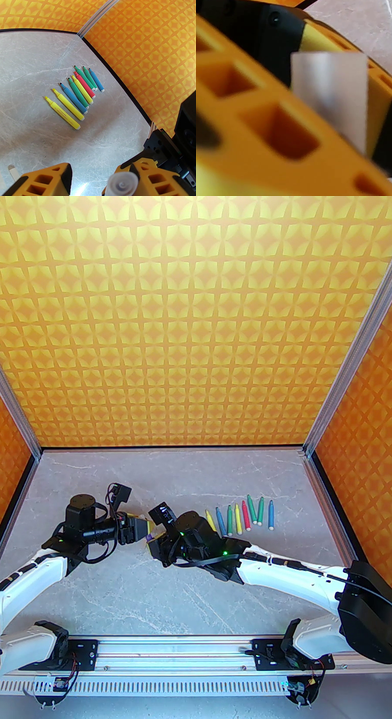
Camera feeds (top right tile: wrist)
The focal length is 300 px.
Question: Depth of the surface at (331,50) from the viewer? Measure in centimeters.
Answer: 9.8 cm

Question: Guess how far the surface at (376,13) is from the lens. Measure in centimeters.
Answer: 48.2 cm

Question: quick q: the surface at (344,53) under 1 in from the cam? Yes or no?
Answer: No

